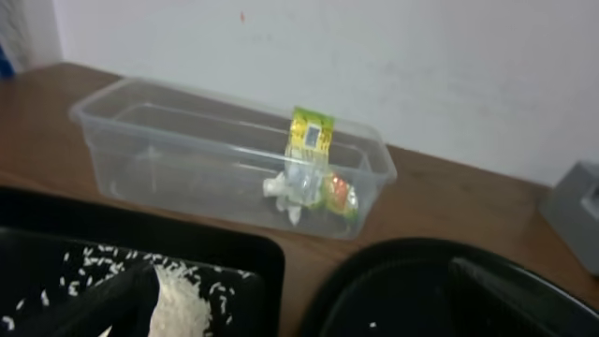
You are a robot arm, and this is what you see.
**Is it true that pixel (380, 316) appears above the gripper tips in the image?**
No.

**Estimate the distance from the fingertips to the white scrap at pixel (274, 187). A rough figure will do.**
22 centimeters.

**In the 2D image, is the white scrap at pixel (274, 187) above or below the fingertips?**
Above.

